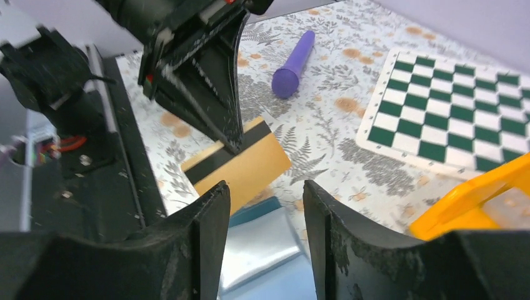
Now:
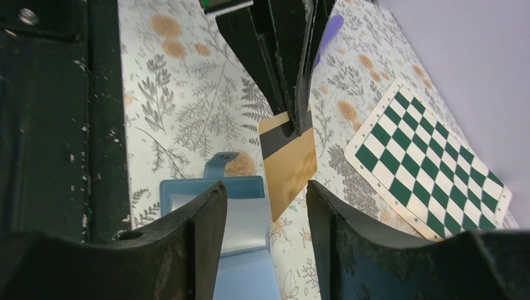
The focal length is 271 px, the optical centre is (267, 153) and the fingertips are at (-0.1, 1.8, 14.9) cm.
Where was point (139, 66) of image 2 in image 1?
[160, 156]
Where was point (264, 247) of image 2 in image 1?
[299, 253]
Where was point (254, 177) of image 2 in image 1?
[271, 198]
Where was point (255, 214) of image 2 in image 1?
[280, 224]
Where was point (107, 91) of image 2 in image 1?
[147, 184]
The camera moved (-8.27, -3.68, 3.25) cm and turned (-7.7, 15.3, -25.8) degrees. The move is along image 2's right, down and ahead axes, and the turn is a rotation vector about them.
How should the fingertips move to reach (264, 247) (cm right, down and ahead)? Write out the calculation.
Match in image 1: (299, 253)
Lens distortion: small
Without the rotation = (299, 253) rotated by (7.7, -15.3, 25.8) degrees = (190, 204)
Shift in x = 190 − 264 = -74 px
Pixels from centre = 190 − 267 = -77 px
Depth = (focal length × move right − pixels from centre × move ahead) ÷ shift = (271 × (-8.27) − (-77) × 3.25) ÷ (-74) = (-2241.17 − (-250.25)) ÷ (-74) = -1990.92 ÷ (-74) = 26.9 cm
Right of the camera = (x − centre x) × depth ÷ focal length = (264 − 267) × 26.9 ÷ 271 = -0.3 cm
Down from the camera = (y − centre y) × depth ÷ focal length = (247 − 153) × 26.9 ÷ 271 = 9.3 cm
Offset = (right, down, depth) − fingertips = (-0.3, 9.3, 26.9) − (-0.1, 1.8, 14.9) = (-0.2, 7.5, 12.0) cm
Would the fingertips close on that exact spot? no
